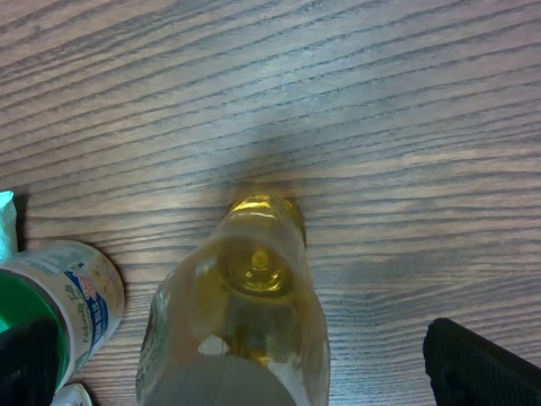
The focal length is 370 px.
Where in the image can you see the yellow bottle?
[254, 305]

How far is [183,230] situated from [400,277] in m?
0.123

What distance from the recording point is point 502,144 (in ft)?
0.634

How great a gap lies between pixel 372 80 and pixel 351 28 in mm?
29

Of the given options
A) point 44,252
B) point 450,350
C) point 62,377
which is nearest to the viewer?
point 450,350

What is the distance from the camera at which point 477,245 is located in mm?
200

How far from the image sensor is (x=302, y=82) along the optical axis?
0.194m

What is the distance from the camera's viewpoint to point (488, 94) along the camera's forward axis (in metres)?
0.191

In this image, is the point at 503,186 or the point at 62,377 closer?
the point at 62,377

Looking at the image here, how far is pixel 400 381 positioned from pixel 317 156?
137mm

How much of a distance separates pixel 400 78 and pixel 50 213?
0.210m

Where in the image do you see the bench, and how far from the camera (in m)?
(400, 134), 0.195 m

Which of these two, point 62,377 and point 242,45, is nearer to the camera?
point 62,377

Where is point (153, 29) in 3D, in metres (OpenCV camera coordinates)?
(-0.063, -0.094, 0.194)

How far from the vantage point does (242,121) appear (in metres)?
0.197

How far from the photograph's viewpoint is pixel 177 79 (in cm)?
19.6

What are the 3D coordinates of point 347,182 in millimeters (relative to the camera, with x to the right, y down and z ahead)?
(41, -11, 199)

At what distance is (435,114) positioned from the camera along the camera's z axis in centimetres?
19.3

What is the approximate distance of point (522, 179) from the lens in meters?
0.195
